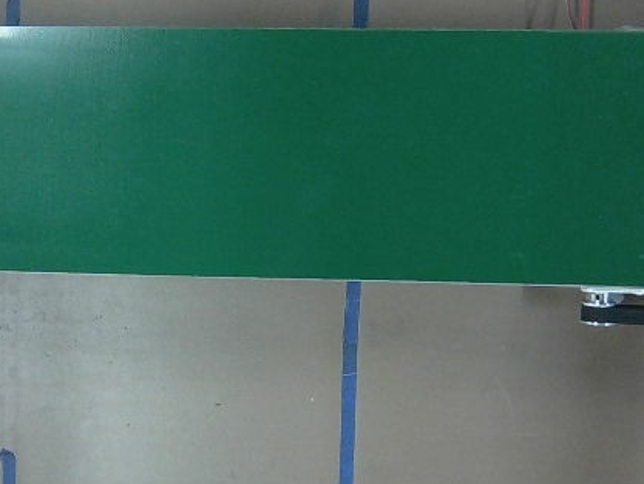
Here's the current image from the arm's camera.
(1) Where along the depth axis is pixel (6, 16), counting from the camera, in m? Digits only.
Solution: 0.489
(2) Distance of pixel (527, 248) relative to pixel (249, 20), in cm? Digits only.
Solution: 23.9
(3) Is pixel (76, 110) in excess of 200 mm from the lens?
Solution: Yes
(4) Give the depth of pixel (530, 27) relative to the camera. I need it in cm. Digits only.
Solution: 49.5
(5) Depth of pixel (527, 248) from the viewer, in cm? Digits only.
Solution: 43.0
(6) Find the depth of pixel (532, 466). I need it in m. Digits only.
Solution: 0.513
